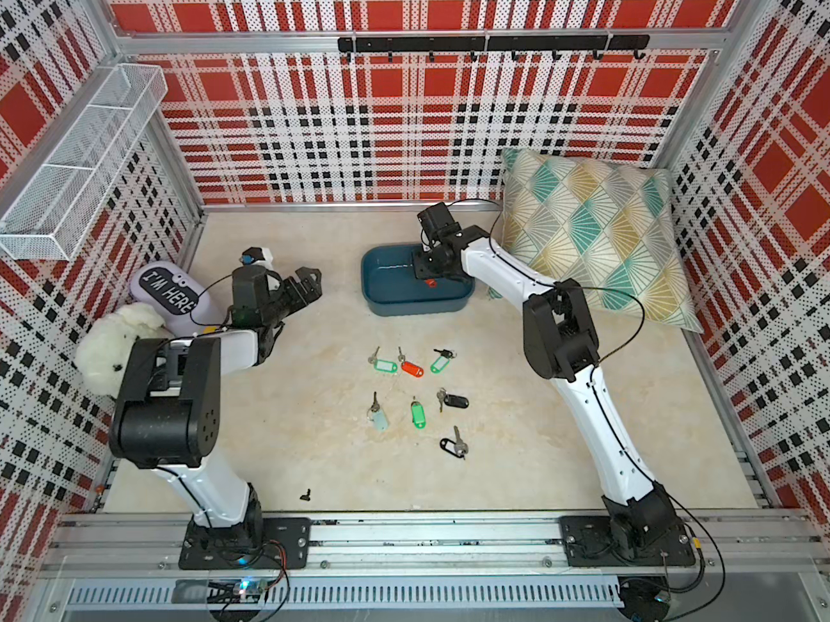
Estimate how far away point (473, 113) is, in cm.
108.5
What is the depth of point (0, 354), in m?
0.665
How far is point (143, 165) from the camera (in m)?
1.052
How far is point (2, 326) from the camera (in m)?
0.667
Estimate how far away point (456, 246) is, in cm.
81.9
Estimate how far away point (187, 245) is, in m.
1.229
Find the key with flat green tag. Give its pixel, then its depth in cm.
(387, 366), 95.2 cm
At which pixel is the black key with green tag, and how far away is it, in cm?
(440, 363), 95.7 cm
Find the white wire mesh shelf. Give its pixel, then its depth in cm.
(53, 215), 70.1 cm
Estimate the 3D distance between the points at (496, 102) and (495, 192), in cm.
28.4
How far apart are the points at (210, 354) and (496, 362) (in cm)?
61.0
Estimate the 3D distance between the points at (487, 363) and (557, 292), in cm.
32.3
